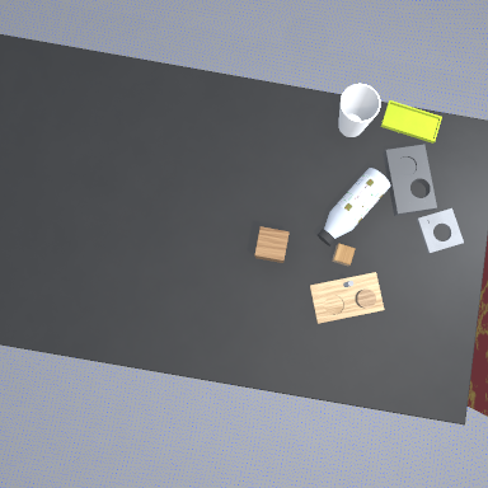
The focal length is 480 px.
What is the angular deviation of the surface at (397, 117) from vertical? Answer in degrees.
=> 90 deg
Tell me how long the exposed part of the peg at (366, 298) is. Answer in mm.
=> 26 millimetres
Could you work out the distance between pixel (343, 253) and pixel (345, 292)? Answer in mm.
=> 70 millimetres
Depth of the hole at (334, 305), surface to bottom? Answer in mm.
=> 7 millimetres
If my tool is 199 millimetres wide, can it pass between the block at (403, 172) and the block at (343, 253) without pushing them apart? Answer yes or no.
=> No
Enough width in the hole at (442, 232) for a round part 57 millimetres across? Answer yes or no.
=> No
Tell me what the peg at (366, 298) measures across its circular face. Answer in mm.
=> 32 millimetres
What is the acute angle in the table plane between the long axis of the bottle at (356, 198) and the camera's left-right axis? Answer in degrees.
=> 48 deg
